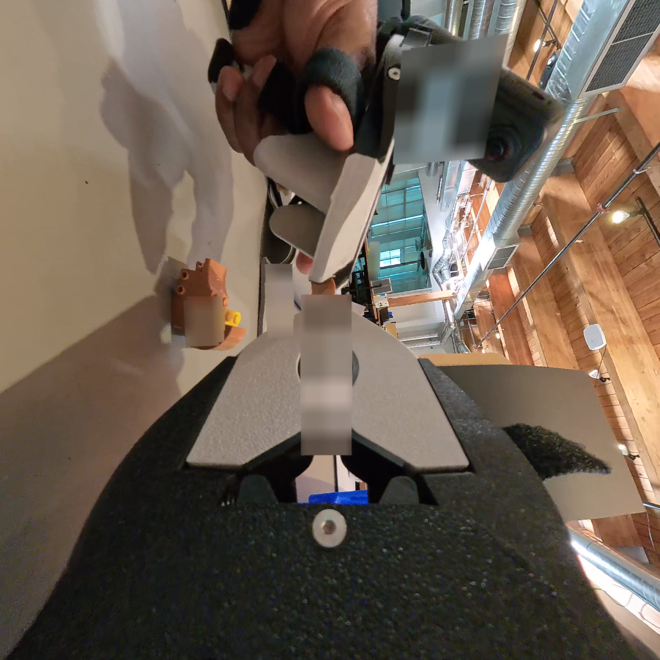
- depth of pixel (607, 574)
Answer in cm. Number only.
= 271
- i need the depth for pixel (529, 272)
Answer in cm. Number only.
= 448
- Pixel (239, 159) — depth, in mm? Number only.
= 260
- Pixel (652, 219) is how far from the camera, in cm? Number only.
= 269
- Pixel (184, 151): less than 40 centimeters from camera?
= yep
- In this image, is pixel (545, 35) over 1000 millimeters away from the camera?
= yep
